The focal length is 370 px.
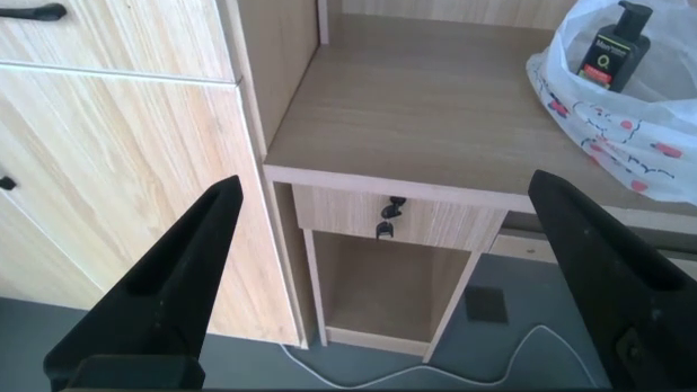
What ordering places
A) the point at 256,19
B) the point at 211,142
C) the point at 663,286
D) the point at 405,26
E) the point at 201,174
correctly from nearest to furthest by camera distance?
the point at 663,286
the point at 256,19
the point at 211,142
the point at 201,174
the point at 405,26

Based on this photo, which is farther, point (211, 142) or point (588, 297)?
point (211, 142)

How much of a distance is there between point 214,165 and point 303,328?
551 mm

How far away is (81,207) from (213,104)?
0.38 meters

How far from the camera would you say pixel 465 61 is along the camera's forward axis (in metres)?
0.65

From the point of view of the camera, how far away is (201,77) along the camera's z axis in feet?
1.30

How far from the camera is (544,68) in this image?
525 mm

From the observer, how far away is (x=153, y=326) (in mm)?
75

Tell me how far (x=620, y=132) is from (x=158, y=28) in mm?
525

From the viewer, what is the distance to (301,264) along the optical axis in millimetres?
742

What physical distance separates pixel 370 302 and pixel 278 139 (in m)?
0.61

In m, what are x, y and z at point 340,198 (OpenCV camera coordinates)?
(-0.012, 0.005, 0.517)

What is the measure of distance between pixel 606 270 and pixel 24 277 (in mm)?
1206

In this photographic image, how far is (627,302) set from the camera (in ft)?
0.27

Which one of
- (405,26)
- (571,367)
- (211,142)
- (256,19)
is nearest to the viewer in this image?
(256,19)

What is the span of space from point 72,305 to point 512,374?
1.23 metres

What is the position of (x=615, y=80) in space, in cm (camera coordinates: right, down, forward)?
(38.7, -16.8, 53.7)

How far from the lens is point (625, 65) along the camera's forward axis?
519 mm

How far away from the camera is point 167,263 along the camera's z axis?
0.299 ft

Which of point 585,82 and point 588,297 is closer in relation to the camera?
point 588,297

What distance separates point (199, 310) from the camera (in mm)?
96

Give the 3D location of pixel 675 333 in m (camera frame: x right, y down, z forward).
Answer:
(0.063, 0.026, 0.070)
